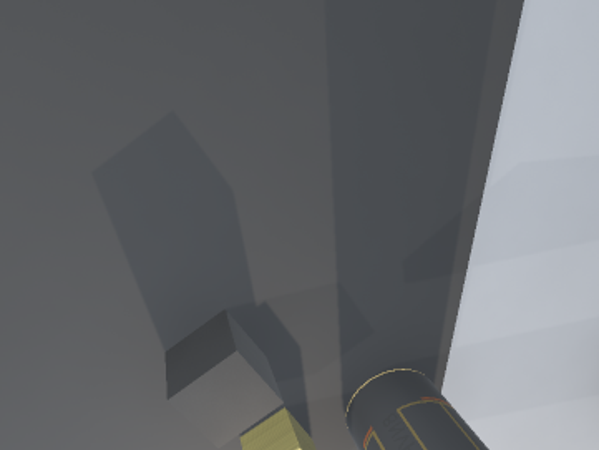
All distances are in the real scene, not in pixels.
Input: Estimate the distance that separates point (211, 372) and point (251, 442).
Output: 7.4 centimeters
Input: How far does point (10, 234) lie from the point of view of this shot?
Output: 19.1 centimeters
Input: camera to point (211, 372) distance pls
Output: 19.6 centimeters
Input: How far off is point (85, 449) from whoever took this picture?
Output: 23.2 centimeters
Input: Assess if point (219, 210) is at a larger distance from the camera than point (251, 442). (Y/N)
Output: N
